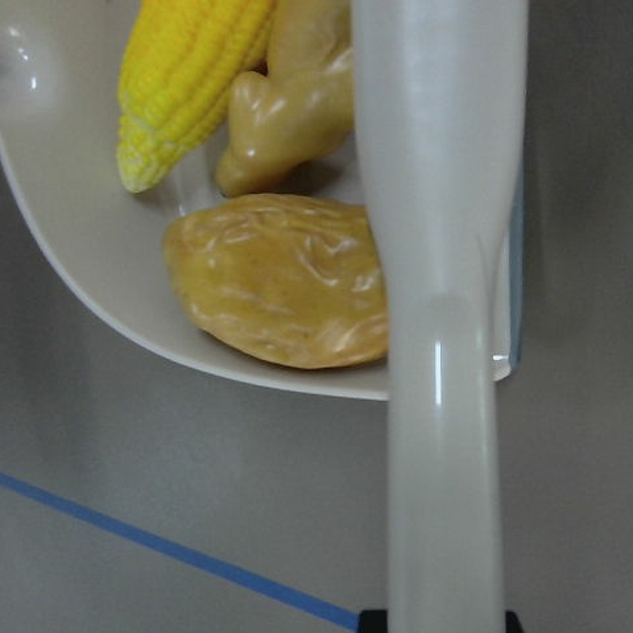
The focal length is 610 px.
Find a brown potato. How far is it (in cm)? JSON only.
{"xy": [274, 273], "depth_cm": 19.7}
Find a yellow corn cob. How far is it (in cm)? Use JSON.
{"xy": [190, 46], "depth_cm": 20.5}
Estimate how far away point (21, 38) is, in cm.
22.6
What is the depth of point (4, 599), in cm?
43.1
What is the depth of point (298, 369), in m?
0.210
